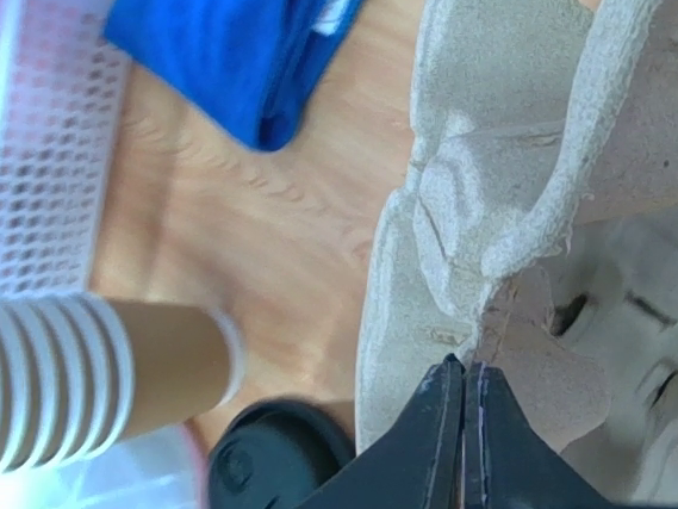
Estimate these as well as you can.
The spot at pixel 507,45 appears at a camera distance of 17.1 centimeters.
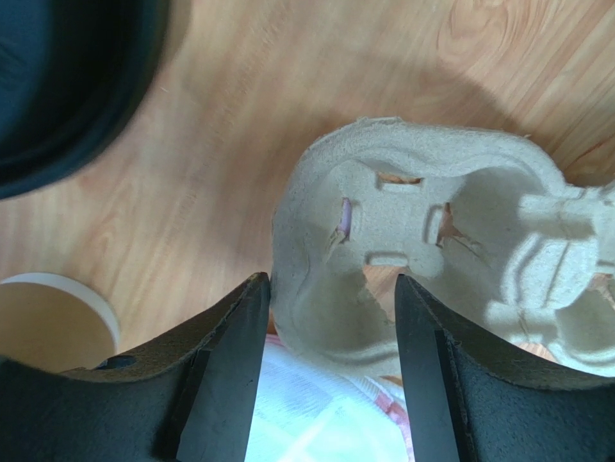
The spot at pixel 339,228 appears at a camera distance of 18.5 centimeters.
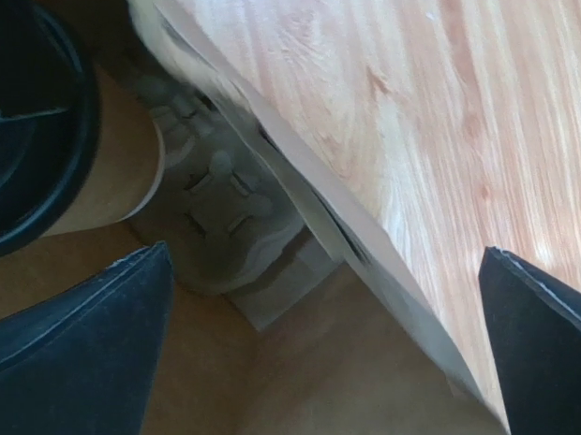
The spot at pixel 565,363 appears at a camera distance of 9.8 centimeters.
